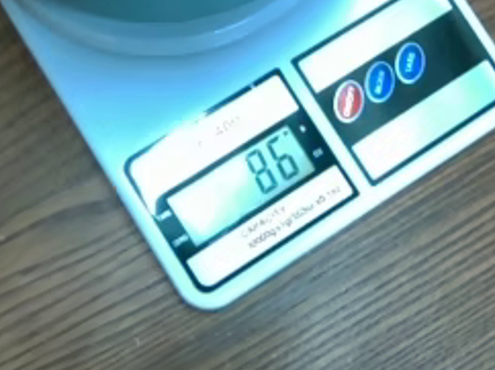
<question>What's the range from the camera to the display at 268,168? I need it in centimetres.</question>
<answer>About 24cm.</answer>
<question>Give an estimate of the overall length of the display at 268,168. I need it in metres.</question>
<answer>About 0.05m.</answer>
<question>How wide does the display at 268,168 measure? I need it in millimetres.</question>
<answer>About 21mm.</answer>
